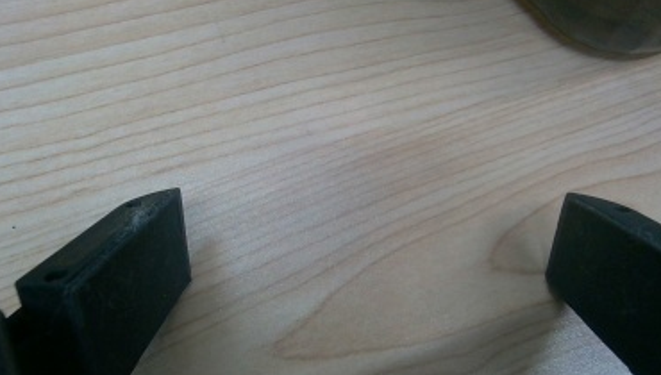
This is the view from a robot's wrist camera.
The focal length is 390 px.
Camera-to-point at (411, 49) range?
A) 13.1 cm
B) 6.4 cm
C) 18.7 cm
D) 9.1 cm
A
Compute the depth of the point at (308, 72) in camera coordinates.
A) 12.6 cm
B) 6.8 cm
A
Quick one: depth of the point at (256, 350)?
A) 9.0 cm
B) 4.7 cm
A
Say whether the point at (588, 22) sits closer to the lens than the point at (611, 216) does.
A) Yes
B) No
B
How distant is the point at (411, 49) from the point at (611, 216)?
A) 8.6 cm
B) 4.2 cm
A
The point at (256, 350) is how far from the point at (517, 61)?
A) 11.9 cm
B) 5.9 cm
A
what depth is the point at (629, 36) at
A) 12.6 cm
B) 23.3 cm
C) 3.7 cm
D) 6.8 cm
A
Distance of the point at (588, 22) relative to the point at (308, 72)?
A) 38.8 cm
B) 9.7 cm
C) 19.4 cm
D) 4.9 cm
B
